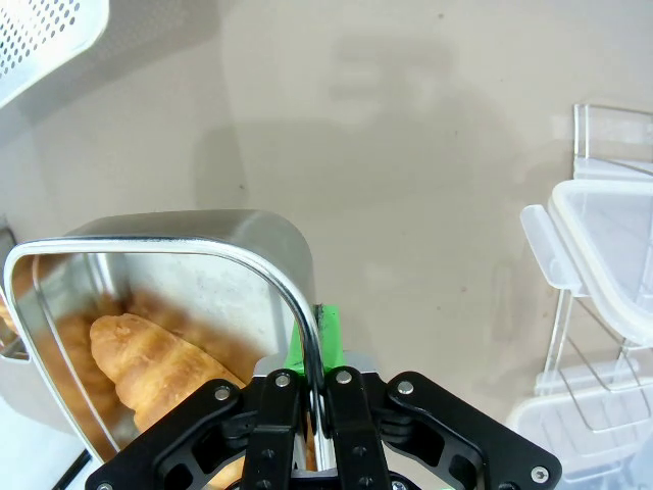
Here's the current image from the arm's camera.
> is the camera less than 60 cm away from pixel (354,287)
yes
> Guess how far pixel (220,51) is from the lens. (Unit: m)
Looks like 0.246 m.
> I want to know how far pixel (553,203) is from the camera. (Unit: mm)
234 mm.
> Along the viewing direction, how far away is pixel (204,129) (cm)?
About 26.7 cm.
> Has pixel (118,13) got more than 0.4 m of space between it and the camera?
no
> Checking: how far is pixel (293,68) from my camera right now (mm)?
Looks like 244 mm.
